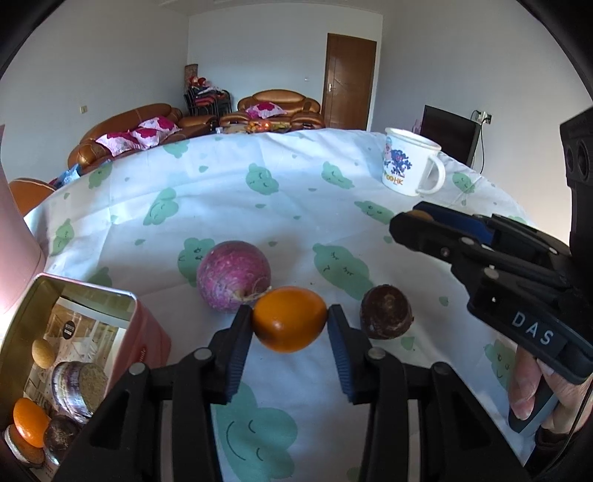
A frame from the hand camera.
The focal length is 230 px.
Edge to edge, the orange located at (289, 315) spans 36 mm.
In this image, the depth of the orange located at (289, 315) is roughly 105 mm.
